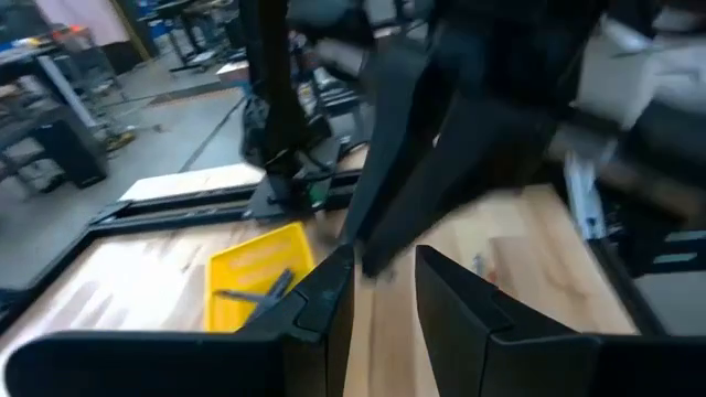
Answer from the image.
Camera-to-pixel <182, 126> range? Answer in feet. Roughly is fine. 13 ft
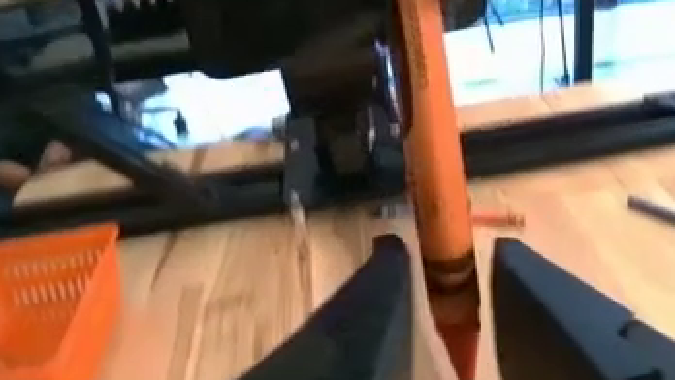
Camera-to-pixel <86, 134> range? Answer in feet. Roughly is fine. 2 ft
